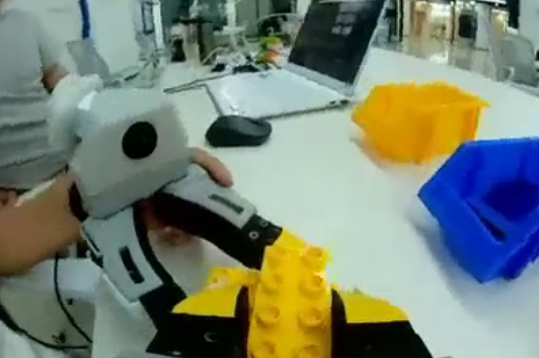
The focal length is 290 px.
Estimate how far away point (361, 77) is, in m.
0.781
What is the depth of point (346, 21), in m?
0.582
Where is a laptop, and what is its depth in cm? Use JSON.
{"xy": [317, 79], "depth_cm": 64.5}
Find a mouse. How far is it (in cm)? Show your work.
Position in the image: (232, 129)
Edge pixels: (207, 131), (270, 131)
Apparent size = 270 − 207 = 63 px
Real size ≈ 9.3 cm
Distance from the camera = focal length × real size / apparent size = 290 × 9.3 / 63 = 42.8 cm
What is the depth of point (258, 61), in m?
1.044
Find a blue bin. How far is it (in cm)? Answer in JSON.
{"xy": [509, 201], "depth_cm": 24.4}
